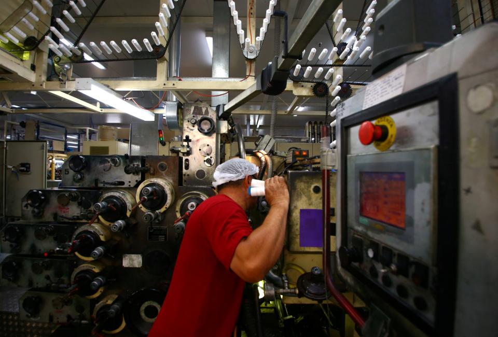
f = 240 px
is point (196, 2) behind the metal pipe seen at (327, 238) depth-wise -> yes
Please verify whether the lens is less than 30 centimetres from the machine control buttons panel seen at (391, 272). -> no
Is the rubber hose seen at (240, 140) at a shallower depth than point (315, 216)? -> no
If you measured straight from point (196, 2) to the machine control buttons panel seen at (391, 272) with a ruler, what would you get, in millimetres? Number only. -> 2604
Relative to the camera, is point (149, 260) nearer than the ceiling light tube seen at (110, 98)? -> yes
